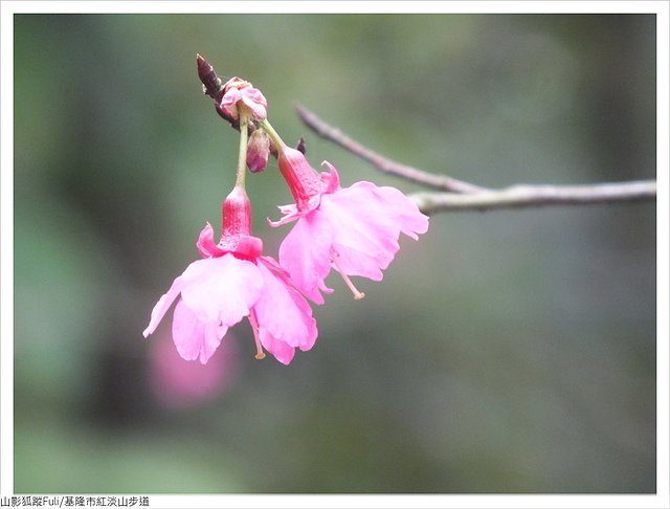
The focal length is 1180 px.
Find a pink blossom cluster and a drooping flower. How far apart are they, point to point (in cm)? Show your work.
Pink blossom cluster: pixel (303, 251), depth ≈ 18.1 cm
Drooping flower: pixel (236, 293), depth ≈ 17.7 cm
Offset in the image plane ≈ 1.2 cm
Depth offset = 18.1 - 17.7 = 0.4 cm
Straight-line distance = √(offset in the image plane² + depth offset²) = √(1.2² + 0.4²) = 1.3 cm
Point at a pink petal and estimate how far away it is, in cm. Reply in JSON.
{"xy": [308, 255], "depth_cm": 18.0}
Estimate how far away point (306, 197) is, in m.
0.187
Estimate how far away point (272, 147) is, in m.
0.193
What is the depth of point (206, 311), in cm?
17.5
